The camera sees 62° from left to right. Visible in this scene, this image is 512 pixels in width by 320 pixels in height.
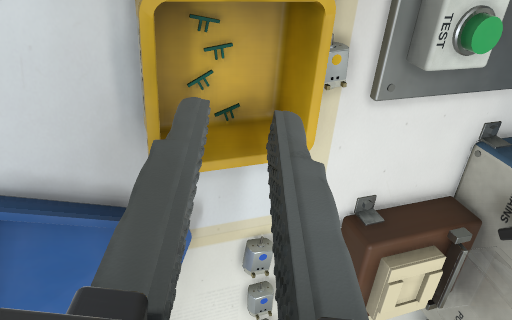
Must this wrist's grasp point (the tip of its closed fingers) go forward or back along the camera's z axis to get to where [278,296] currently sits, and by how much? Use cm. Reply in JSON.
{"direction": "back", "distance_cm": 6.7}

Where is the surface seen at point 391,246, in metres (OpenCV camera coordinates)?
(0.104, 0.066, 0.325)

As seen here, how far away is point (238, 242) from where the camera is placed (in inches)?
12.66

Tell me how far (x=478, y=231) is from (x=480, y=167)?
0.055 m

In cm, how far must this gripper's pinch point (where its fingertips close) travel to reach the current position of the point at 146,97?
5.0

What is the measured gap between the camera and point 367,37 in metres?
0.268

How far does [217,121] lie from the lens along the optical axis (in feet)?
0.842

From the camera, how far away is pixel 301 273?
9.0cm

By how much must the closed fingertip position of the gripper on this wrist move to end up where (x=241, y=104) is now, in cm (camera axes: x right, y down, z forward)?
(-0.2, -1.9, 9.0)

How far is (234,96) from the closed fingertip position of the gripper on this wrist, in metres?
0.089

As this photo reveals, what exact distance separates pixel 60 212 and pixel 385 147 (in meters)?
0.229

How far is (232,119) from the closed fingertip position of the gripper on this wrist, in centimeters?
9.3

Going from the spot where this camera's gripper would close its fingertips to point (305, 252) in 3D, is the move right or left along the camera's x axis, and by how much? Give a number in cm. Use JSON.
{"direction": "right", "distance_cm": 1.8}

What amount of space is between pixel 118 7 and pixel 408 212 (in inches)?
10.72

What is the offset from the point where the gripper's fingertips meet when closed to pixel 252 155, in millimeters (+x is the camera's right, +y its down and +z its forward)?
(5, 12, 61)

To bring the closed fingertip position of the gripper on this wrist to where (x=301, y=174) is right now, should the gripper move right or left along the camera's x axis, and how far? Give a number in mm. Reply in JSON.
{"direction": "right", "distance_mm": 20}

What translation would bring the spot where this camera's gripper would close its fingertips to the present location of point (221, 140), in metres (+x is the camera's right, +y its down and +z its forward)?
(-0.013, 0.003, 0.072)

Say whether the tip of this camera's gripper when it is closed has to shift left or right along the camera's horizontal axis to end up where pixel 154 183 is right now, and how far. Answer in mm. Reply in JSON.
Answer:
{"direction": "left", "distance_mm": 19}

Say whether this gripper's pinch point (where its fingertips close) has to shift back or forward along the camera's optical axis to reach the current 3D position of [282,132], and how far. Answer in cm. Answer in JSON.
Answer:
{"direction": "back", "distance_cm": 2.0}

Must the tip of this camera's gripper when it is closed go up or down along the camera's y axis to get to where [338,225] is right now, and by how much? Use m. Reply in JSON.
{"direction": "down", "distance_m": 0.031}
